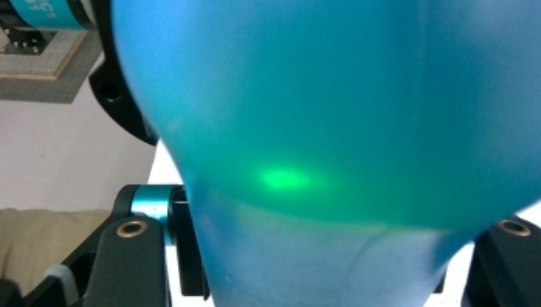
The spot at pixel 10,168 lies at roughly 1.094 m from the camera.
The spot at pixel 39,45 lies at roughly 1.443 m from the camera.
The spot at pixel 75,61 lies at roughly 1.429 m from the camera.
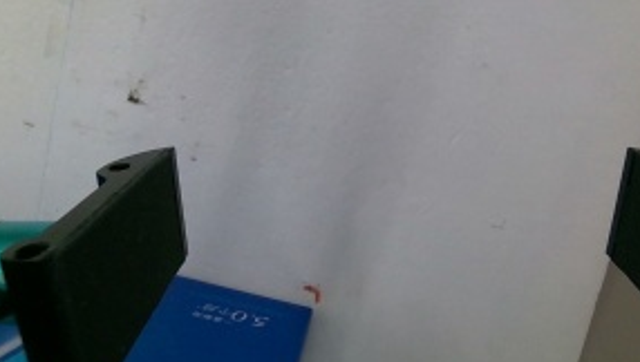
The spot at pixel 218,88 lies at roughly 0.248 m from the camera.
The spot at pixel 300,90 lies at roughly 0.244 m from the camera.
The spot at pixel 627,130 lies at roughly 0.231 m from the camera.
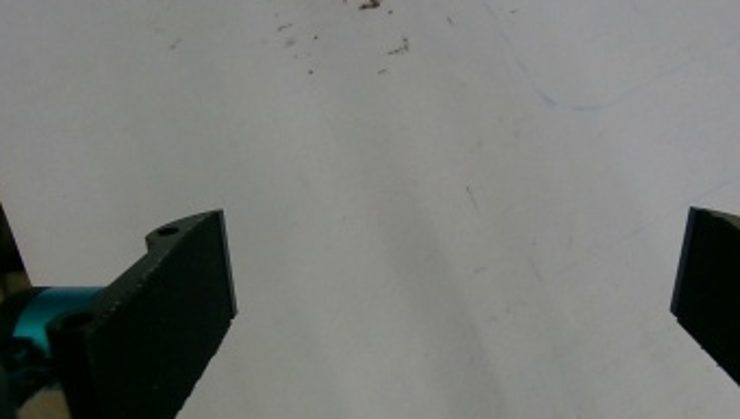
The spot at pixel 163,333 lies at roughly 0.078 m from the camera.
The spot at pixel 385,315 lies at roughly 0.258 m from the camera.
The spot at pixel 341,94 lies at roughly 0.274 m from the camera.
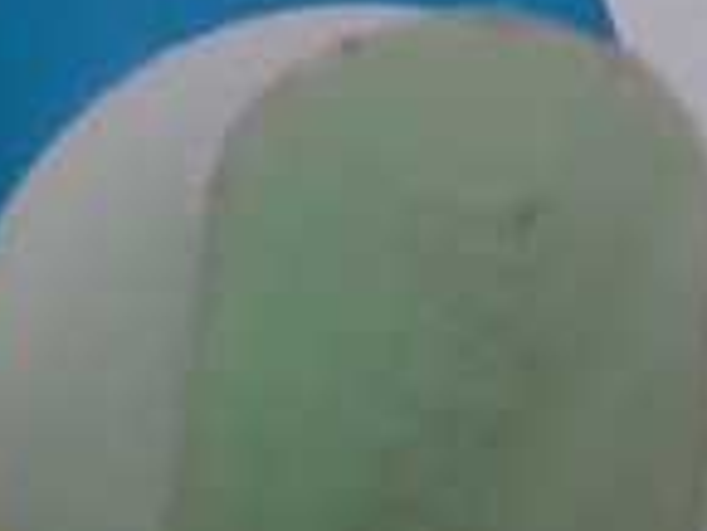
The spot at pixel 382,440 lies at roughly 0.063 m from the camera.
The spot at pixel 543,343 lies at roughly 0.065 m from the camera.
The spot at pixel 329,445 lies at roughly 0.062 m from the camera.
